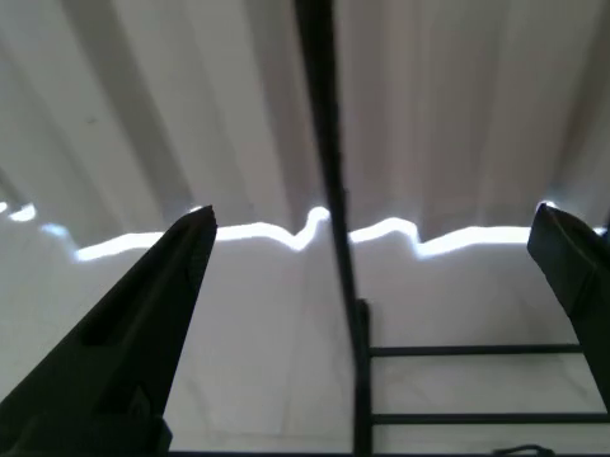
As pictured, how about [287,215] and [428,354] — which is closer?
[428,354]

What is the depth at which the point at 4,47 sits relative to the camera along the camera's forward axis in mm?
814

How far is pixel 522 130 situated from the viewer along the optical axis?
2.627 feet

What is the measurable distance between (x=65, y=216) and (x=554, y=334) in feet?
3.870

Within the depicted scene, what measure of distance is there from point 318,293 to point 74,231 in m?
0.664

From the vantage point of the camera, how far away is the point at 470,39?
2.323 feet

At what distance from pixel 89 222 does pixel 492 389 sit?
40.04 inches

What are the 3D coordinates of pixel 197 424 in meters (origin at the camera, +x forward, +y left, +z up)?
(0.789, 0.201, -0.373)

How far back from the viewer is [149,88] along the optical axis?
0.850 meters

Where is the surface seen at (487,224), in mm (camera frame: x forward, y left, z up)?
(962, -445, 10)

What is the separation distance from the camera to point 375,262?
3.257 ft

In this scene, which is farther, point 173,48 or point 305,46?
point 173,48

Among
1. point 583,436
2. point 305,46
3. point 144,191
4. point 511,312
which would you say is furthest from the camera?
point 144,191

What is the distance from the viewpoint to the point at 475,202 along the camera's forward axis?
93.0cm

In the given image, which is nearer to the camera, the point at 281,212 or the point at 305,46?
the point at 305,46

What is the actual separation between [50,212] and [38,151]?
6.78 inches

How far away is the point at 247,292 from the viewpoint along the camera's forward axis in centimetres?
98.2

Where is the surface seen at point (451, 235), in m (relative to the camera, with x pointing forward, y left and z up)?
(0.979, -0.362, -0.018)

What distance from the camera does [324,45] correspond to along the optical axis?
0.346m

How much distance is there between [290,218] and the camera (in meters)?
1.019

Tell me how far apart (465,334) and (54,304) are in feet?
3.155

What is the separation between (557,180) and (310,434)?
0.746m

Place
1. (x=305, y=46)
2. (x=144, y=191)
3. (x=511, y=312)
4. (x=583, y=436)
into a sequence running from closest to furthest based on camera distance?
(x=305, y=46), (x=583, y=436), (x=511, y=312), (x=144, y=191)
